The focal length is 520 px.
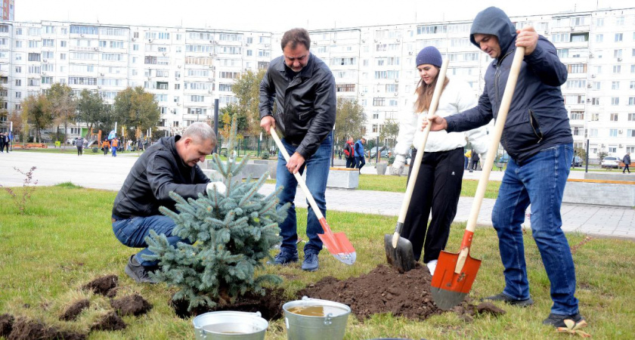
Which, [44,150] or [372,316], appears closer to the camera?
[372,316]

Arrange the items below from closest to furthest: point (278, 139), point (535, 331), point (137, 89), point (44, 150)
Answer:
point (535, 331) → point (278, 139) → point (44, 150) → point (137, 89)

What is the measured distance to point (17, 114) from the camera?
249 feet

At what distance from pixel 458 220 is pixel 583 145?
7207cm

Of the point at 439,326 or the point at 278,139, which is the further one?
the point at 278,139

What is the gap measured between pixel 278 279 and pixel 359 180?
1515 centimetres

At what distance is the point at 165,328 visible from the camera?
9.93 ft

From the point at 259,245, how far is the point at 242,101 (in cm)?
5222

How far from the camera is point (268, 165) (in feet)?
54.9

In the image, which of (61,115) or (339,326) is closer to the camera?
(339,326)

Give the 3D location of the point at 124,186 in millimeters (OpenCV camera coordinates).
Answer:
(-1515, 127, 4070)

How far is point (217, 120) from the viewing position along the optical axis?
46.1 ft

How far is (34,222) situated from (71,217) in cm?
53

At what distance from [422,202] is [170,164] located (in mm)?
2224

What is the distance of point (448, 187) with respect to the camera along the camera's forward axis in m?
4.51

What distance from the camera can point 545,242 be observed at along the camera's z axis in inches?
128

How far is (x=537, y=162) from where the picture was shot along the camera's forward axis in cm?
327

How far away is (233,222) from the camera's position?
314cm

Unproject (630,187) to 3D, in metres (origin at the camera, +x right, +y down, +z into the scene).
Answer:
(6.99, 0.40, 11.58)

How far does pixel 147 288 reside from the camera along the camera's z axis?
12.7 ft

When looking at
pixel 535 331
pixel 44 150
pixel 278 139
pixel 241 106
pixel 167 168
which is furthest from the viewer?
pixel 241 106

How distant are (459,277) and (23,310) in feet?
8.77

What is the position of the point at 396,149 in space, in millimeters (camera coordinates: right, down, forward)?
(764, -201, 5023)
